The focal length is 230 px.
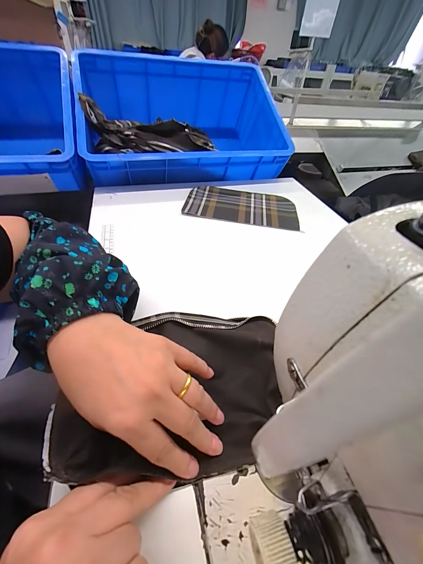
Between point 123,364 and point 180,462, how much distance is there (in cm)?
9.2

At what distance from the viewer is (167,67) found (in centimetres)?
63.4

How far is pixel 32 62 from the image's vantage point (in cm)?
54.3

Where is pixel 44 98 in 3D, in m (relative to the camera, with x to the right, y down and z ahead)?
(-0.435, -0.476, 0.607)

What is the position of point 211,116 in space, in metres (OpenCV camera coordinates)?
(0.001, -0.569, 0.803)

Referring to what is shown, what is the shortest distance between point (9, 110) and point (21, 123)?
0.03 m

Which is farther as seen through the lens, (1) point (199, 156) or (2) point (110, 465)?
(1) point (199, 156)

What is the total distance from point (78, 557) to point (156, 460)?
64 millimetres

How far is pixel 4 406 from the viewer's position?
1.100ft

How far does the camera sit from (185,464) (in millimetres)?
190

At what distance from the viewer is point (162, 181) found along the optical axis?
58.2cm

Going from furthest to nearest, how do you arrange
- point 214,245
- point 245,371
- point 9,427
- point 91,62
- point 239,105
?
point 239,105 → point 91,62 → point 214,245 → point 9,427 → point 245,371

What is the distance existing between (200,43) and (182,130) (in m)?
1.52

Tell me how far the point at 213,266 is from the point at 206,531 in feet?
1.44

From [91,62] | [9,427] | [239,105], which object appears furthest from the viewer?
[239,105]

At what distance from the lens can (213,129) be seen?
840 mm

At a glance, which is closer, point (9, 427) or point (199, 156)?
point (9, 427)

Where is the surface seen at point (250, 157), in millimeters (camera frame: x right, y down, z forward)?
(97, -312, 585)

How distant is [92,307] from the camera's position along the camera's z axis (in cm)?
19.6

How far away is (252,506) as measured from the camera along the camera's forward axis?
0.19 metres

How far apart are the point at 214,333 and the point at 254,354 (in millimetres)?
52

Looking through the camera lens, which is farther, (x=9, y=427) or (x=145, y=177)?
(x=145, y=177)

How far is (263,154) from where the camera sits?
581 mm
